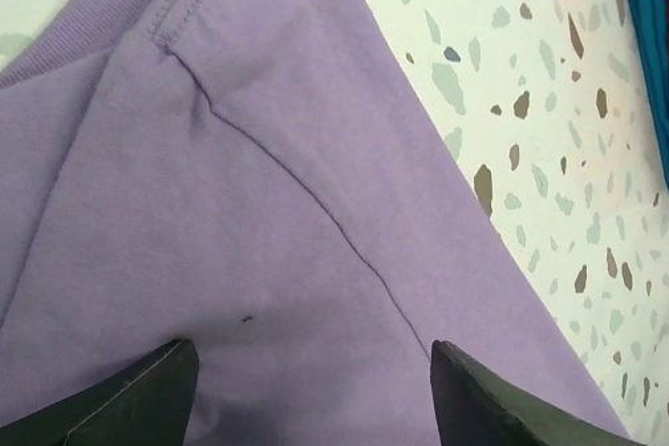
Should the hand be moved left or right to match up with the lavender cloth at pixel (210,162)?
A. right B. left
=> B
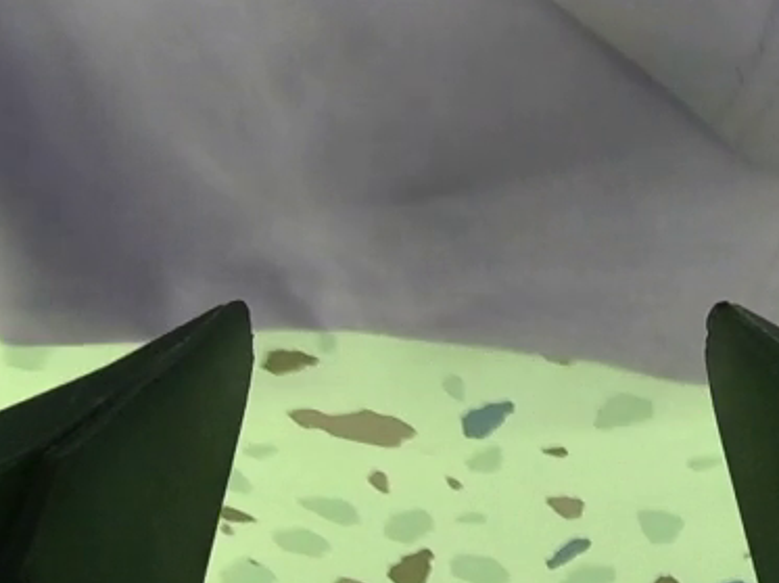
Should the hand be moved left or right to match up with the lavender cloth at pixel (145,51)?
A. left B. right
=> A
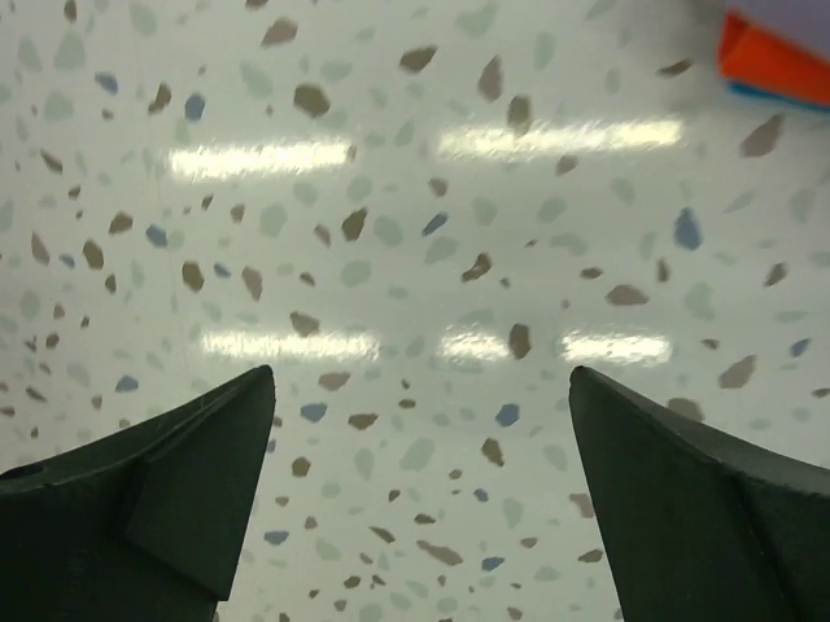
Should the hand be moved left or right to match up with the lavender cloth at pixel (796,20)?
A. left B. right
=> B
